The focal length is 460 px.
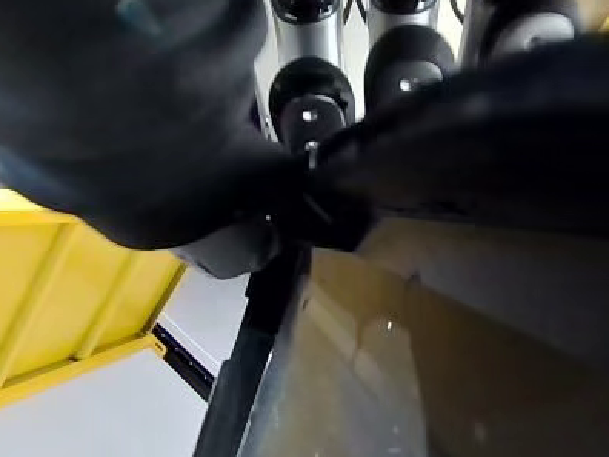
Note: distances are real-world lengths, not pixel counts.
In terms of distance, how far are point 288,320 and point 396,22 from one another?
2.91 inches

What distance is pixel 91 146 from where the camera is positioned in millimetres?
66

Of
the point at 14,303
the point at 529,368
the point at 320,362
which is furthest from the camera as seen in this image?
the point at 14,303

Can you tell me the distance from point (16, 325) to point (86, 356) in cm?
19.5

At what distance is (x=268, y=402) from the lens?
3.62 inches

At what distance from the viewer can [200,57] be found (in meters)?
0.06

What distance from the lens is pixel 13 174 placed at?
0.242 feet

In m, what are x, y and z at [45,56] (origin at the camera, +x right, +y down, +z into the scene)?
(-0.029, -0.019, 0.055)

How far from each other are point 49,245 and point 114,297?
0.718ft

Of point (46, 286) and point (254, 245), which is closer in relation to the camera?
point (254, 245)

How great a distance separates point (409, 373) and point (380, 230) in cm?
2.3

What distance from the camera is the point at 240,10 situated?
0.06 m

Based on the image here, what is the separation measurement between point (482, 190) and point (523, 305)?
16 millimetres

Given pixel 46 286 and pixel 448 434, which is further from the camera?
pixel 46 286

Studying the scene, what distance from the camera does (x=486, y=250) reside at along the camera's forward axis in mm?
62

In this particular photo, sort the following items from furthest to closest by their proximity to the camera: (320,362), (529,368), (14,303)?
(14,303) > (320,362) > (529,368)

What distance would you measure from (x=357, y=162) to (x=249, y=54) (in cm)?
2.3

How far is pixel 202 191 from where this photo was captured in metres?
0.08

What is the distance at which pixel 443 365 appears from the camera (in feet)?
0.21

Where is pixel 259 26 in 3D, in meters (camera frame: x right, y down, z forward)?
(-0.007, -0.030, 0.068)

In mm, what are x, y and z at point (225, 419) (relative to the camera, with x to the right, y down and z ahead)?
(-16, 40, 102)

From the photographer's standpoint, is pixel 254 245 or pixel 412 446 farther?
pixel 254 245

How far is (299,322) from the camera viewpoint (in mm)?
89
